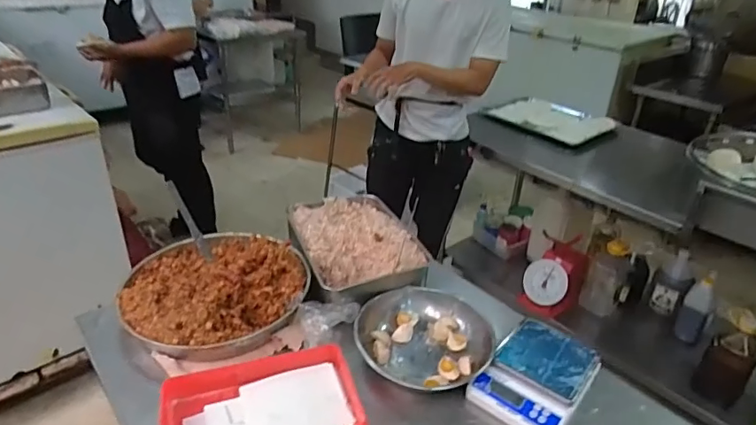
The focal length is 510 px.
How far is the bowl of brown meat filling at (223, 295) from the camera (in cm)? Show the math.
Edge pixels: (119, 314), (310, 279)
True size ≈ 38.9 cm
Size in pixels = √((310 − 119)² + (314 − 279)²) = 194 px
Distance = focal length × true size ÷ size in pixels = 510 × 38.9 ÷ 194 = 102.3 cm
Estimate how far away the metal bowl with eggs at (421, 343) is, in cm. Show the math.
Edge pixels: (354, 339), (495, 339)
True size ≈ 25.9 cm
Size in pixels = 495 − 354 = 141 px
Distance = focal length × true size ÷ size in pixels = 510 × 25.9 ÷ 141 = 93.7 cm
